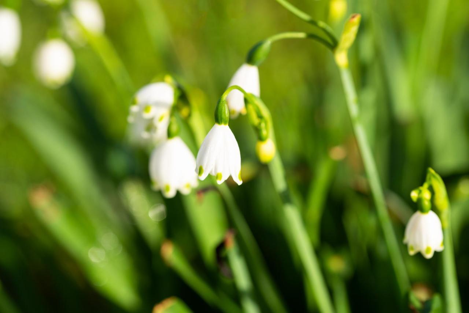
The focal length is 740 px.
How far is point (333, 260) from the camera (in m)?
0.247
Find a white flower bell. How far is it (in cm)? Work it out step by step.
Position in the image: (220, 150)
Edge pixels: (219, 183), (221, 99)
Apparent size = √((221 − 219)² + (183 − 99)²) = 84 px
Real size ≈ 2.1 cm
Distance from the camera = focal length × real size / apparent size = 740 × 2.1 / 84 = 18.5 cm
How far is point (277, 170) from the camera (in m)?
0.205
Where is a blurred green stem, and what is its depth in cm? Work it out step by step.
Position in the image: (375, 180)
Edge pixels: (343, 67), (405, 293)
Apparent size = √((405 − 343)² + (293 − 67)²) = 234 px
Real size ≈ 6.7 cm
Distance from the camera = focal length × real size / apparent size = 740 × 6.7 / 234 = 21.2 cm
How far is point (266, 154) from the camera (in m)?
0.195
